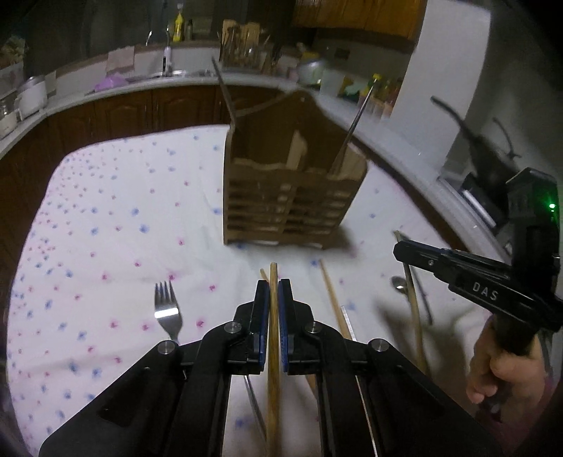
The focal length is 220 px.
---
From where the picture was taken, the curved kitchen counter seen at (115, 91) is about 0.730 metres away.
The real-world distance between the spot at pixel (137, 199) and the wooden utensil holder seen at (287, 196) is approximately 0.236 metres.
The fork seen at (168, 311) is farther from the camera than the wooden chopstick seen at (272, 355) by 0.087 metres.
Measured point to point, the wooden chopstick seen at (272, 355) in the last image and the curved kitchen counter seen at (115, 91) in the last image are 1.291 metres apart.
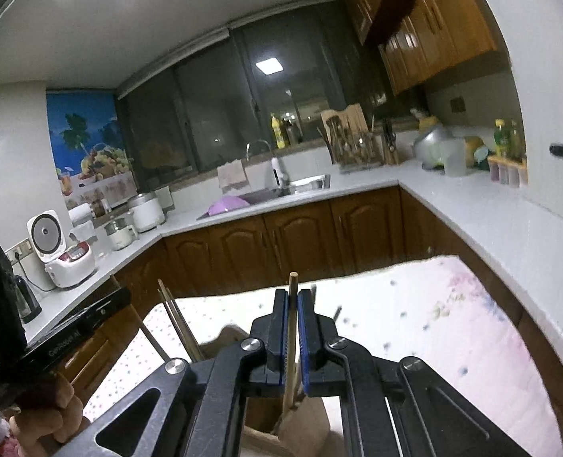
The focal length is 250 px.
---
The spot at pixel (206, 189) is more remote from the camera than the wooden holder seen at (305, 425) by 1.726 metres.
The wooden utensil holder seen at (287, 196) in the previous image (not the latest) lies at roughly 0.223 metres from the camera.
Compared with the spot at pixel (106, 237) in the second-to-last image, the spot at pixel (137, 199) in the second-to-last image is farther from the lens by 0.059 metres.
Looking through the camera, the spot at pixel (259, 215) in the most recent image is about 1.278 metres away.
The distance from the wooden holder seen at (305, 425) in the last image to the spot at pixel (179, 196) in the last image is 2.053 metres.
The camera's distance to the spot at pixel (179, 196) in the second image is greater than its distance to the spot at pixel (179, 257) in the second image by 0.477 metres.
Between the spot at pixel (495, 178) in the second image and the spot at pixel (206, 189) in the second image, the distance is 1.881 metres.
